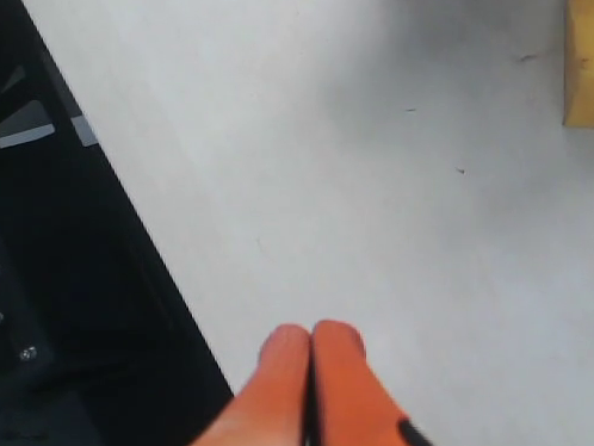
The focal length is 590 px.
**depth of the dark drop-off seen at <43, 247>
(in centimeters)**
Looks like 44.2 cm.

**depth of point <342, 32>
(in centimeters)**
Looks like 29.2 cm.

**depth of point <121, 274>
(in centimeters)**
Looks like 46.2 cm.

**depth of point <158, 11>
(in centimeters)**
Looks like 31.5 cm.

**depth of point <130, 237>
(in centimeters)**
Looks like 47.4 cm.

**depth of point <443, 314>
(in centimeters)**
Looks like 29.2 cm.

